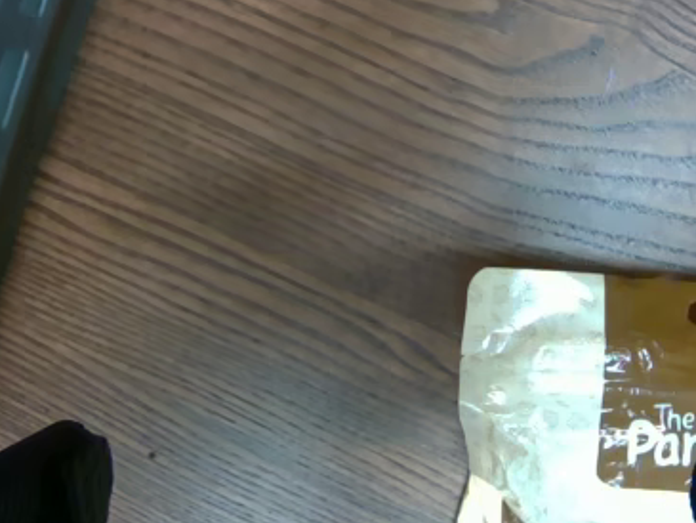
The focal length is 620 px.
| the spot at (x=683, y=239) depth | 21.8 centimeters. |
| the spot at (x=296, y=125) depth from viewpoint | 23.3 centimeters. |
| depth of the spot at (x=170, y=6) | 23.4 centimeters. |
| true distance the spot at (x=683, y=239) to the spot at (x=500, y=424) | 9.8 centimeters. |
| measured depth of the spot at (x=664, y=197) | 21.7 centimeters. |
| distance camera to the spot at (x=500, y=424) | 19.7 centimeters. |
